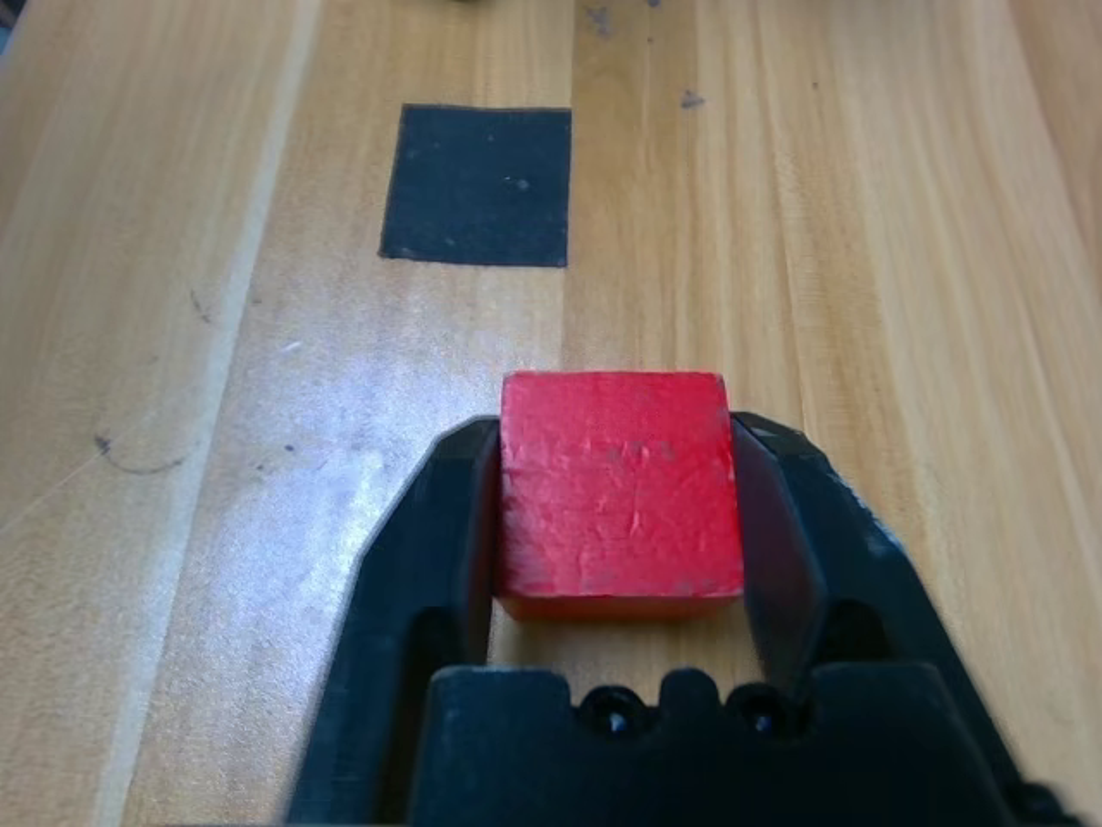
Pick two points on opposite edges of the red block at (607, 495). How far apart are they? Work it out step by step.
Physical size: about 3.9 cm
Opposite edges: (503, 495), (734, 495)
Apparent size = 734 - 503 = 231 px
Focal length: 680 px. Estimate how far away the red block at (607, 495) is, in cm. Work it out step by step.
Depth = focal length * physical size / apparent size = 680 * 3.9 / 231 = 11.5 cm
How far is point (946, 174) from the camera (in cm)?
19.4
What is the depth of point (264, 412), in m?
0.16
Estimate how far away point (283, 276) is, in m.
0.18
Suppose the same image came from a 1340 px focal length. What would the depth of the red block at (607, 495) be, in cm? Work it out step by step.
Depth = focal length * physical size / apparent size = 1340 * 3.9 / 231 = 22.6 cm
